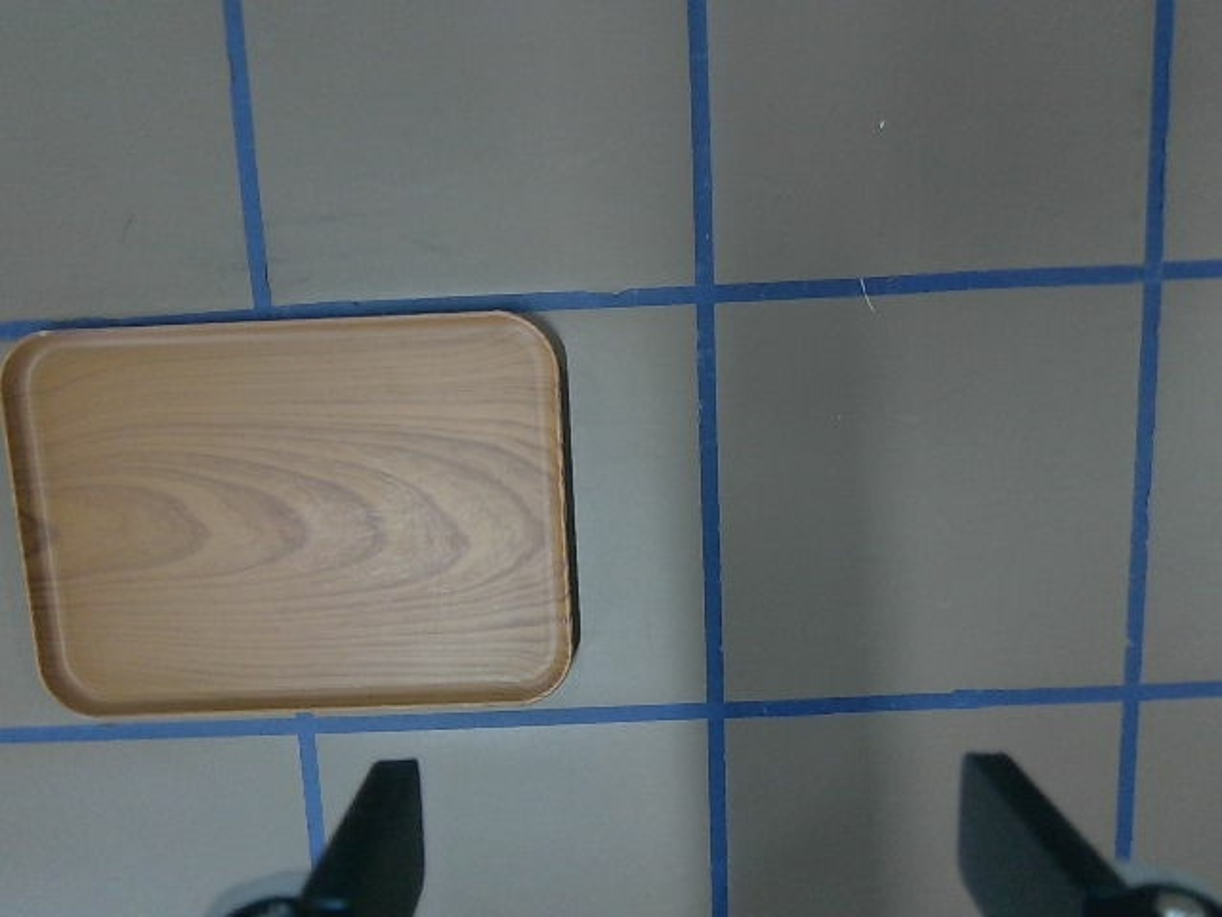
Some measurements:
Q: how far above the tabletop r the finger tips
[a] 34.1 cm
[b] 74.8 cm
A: a
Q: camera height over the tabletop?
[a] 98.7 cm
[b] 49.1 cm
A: b
